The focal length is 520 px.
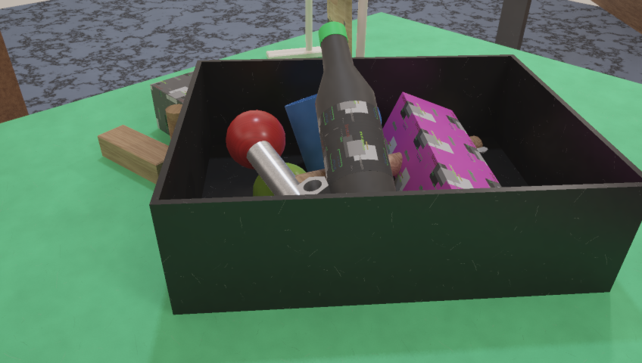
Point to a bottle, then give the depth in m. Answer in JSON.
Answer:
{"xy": [349, 121], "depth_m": 0.468}

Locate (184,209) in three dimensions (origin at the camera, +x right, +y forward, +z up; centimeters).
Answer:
(-10.3, 39.2, -2.1)

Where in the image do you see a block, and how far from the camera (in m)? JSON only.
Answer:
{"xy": [134, 151], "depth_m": 0.623}

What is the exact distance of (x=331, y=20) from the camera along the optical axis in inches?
33.82

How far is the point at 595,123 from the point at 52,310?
741 mm

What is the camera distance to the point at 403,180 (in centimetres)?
55.1

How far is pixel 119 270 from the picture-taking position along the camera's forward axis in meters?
0.499

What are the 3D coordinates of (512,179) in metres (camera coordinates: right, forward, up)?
(0.235, 0.633, 0.002)

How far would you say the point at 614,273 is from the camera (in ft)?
1.536

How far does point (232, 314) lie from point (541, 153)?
38.5cm

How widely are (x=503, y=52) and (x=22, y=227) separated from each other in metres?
0.874

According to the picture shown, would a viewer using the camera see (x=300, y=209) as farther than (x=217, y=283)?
No

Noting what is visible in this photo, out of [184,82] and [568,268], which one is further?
[184,82]

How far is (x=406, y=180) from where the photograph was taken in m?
0.544

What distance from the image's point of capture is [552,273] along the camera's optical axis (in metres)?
0.462

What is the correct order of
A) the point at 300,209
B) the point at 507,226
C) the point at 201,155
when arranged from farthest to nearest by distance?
the point at 201,155 > the point at 507,226 > the point at 300,209

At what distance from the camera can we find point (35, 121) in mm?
755

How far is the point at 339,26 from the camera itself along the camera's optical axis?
1.786 feet

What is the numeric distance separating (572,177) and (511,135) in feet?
0.489
